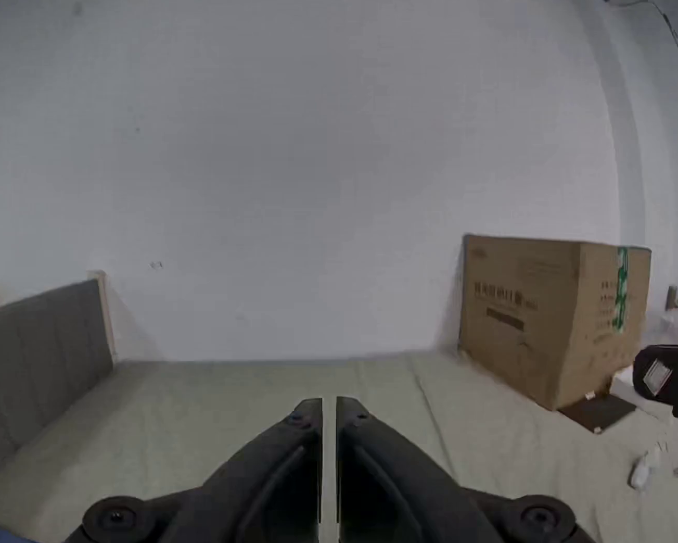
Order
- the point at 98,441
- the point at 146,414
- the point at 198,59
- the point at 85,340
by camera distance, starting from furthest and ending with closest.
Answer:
the point at 198,59
the point at 85,340
the point at 146,414
the point at 98,441

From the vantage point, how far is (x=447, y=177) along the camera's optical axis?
3.798 ft

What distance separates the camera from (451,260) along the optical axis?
120.7cm

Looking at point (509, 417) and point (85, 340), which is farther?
point (85, 340)

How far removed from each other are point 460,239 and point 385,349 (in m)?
0.564

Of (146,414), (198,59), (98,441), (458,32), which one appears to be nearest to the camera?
(98,441)

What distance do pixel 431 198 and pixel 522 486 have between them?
103.8 centimetres

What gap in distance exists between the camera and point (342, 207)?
110.1 centimetres

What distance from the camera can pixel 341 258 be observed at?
1122mm

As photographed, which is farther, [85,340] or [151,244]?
[151,244]

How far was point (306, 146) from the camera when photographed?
104.9cm

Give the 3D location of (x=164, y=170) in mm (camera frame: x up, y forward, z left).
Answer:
(391, 960, 662)

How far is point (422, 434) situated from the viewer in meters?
0.642

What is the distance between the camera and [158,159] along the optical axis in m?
0.950

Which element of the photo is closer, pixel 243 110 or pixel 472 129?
pixel 243 110

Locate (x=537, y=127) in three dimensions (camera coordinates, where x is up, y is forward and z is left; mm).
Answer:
(743, 1196, -1026)

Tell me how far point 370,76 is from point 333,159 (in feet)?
1.330

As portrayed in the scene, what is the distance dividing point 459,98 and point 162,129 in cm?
125.7

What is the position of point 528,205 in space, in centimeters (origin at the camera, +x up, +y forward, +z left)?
(32.4, 124.1, -92.9)

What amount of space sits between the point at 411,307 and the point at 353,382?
16.68 inches

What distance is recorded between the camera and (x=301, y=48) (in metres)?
0.986

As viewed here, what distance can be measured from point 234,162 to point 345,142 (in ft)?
1.389

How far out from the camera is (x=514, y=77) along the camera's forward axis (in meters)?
1.141
